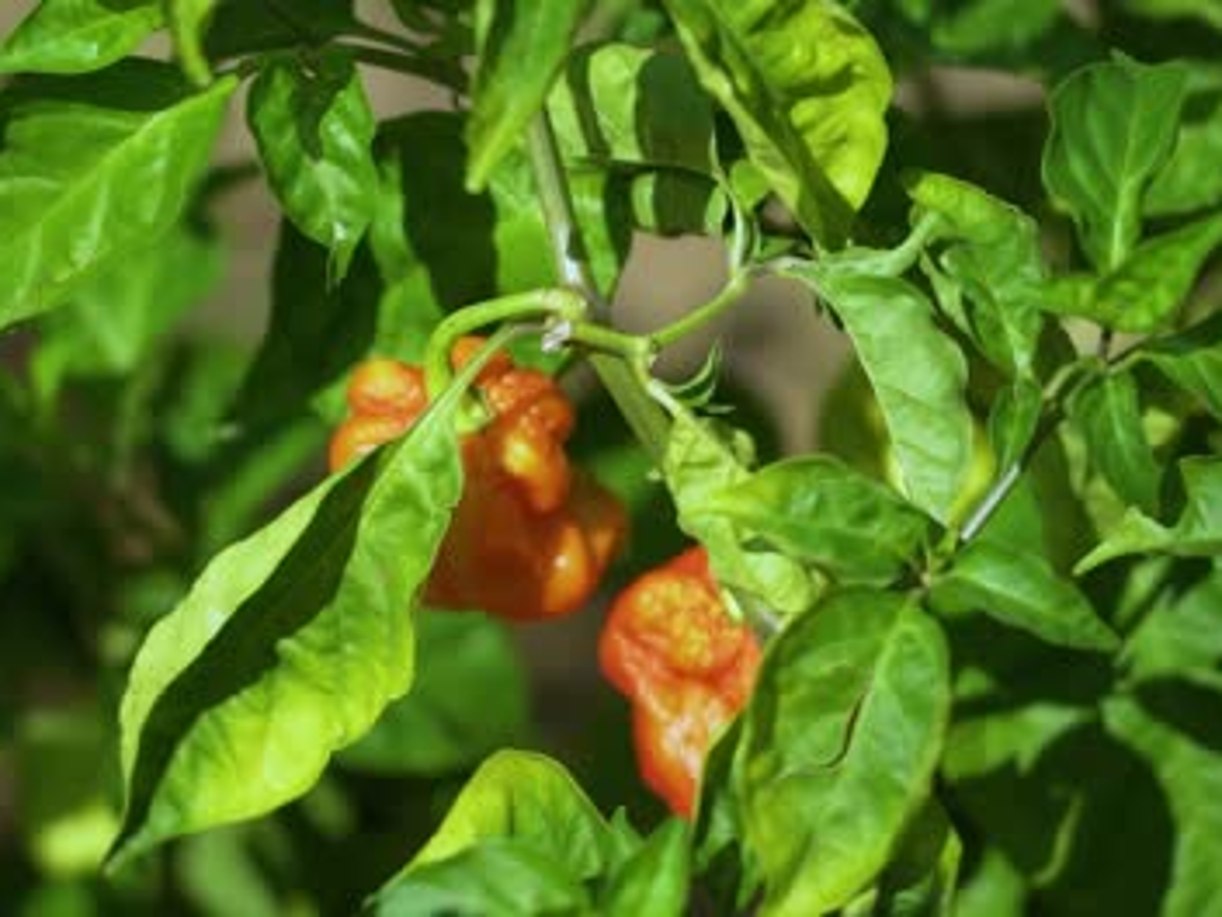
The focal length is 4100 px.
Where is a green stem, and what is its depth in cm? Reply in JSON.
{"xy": [491, 317], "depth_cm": 62.5}
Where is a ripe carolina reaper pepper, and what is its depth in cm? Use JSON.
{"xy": [505, 491], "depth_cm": 69.1}
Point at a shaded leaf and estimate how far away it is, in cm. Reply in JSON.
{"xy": [50, 196], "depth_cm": 64.2}
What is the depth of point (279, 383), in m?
0.713
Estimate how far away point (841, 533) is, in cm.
59.8
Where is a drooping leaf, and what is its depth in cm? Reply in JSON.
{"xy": [286, 644], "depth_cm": 62.5}
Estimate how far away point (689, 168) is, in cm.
65.7
